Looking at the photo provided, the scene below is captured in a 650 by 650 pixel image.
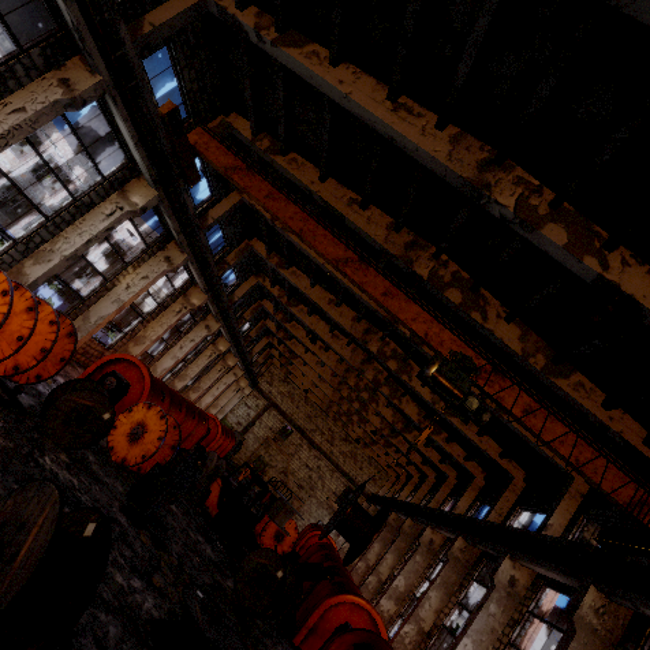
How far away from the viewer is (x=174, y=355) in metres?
25.8

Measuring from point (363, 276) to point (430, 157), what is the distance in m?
3.77

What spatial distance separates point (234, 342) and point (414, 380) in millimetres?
14401

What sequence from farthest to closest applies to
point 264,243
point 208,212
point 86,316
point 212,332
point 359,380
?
point 359,380
point 212,332
point 264,243
point 208,212
point 86,316

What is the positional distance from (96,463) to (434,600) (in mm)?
14790

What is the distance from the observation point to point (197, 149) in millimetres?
13061

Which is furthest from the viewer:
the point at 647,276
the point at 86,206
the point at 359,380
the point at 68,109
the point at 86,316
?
the point at 359,380

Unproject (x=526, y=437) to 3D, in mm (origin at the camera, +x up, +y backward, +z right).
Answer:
(-4064, -16726, 7367)

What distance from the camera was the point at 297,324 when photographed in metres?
31.7

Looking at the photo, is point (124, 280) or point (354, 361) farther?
point (354, 361)

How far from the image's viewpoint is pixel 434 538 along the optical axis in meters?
23.8

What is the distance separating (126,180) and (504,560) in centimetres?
1762

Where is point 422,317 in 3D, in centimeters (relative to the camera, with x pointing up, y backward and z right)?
(25, -1192, 261)

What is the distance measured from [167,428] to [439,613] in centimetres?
1376

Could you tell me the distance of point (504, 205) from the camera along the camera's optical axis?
9.12 meters

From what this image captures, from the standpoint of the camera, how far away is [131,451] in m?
13.1

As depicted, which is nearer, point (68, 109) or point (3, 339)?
point (3, 339)

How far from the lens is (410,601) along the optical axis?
22.2 meters

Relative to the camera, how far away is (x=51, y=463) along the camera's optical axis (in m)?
9.46

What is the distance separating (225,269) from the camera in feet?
75.2

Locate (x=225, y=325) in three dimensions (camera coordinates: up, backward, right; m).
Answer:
(0.05, -27.49, -6.31)

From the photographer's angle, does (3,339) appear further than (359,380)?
No

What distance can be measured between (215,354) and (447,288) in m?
20.9
